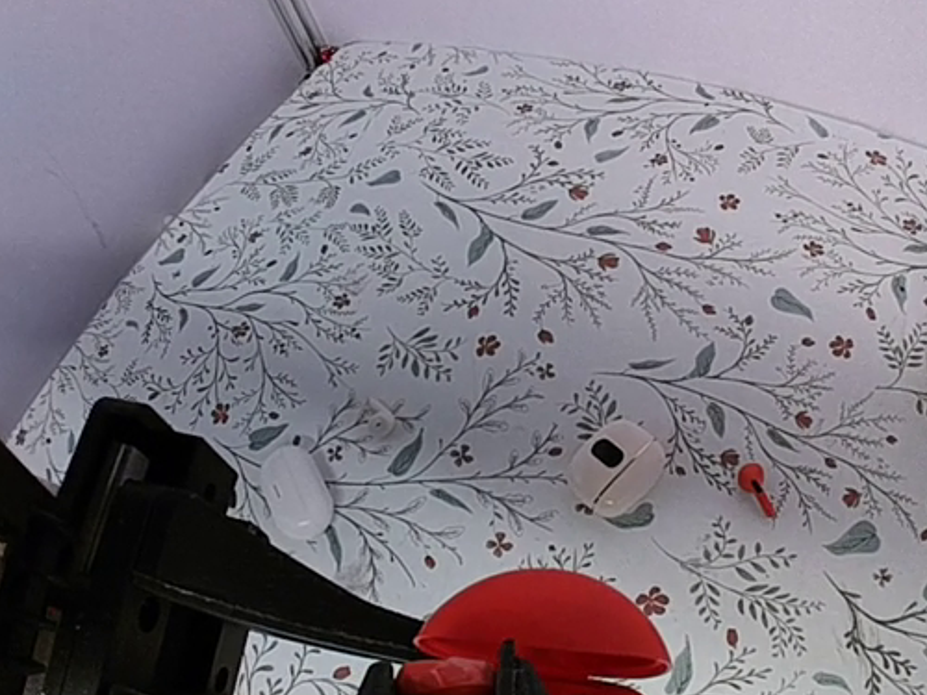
Input: What is the camera-relative position of the small red earbud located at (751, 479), in inches, with the axes x forward, y right, z down?
Output: (12.4, 6.7, 2.5)
